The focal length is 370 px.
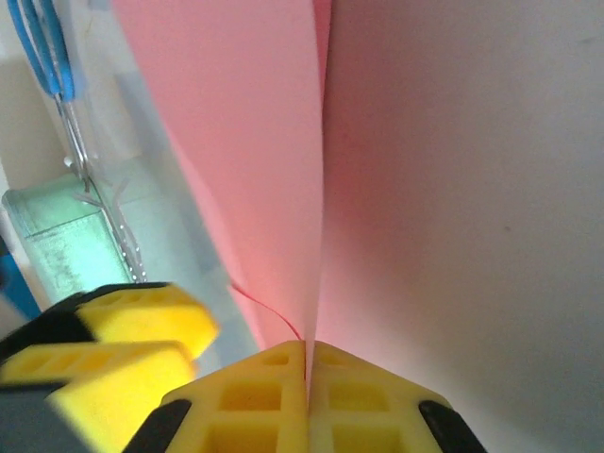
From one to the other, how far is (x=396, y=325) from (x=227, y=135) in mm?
83

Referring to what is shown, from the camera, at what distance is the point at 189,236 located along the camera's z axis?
0.707ft

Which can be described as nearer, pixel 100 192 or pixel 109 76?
pixel 109 76

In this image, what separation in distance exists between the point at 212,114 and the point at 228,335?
0.470ft

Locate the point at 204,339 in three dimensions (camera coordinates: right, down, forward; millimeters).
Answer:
(-41, 49, 159)

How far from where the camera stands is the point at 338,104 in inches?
3.19

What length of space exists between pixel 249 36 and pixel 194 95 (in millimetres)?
49

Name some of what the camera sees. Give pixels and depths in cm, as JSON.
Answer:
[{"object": "thin upright sheet", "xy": [254, 161], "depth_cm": 12.0}]

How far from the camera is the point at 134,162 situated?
255 mm

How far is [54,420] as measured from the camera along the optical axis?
111 millimetres

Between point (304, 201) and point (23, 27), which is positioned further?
point (23, 27)

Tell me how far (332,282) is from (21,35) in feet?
1.484

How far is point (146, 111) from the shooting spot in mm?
190

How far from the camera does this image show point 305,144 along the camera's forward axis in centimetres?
9.6

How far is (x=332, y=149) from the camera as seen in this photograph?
8.8 cm

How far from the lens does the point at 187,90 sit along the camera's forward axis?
141 millimetres

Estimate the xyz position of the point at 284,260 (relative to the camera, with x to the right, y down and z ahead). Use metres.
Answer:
(-0.005, 0.012, 0.130)

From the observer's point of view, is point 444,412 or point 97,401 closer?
point 444,412
